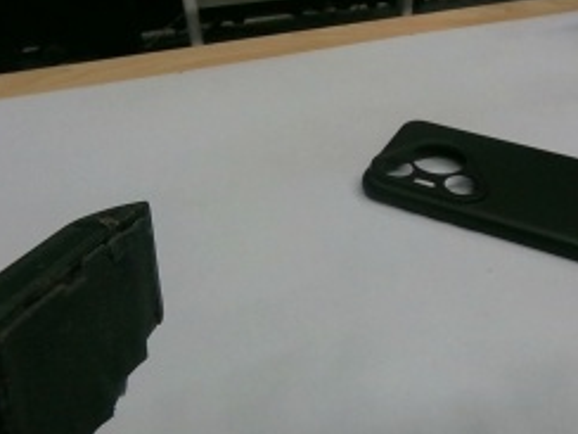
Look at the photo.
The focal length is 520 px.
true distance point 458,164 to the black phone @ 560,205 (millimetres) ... 59
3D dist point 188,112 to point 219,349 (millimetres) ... 194
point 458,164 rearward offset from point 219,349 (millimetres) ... 71
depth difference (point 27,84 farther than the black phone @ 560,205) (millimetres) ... 195
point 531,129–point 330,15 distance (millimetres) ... 2012
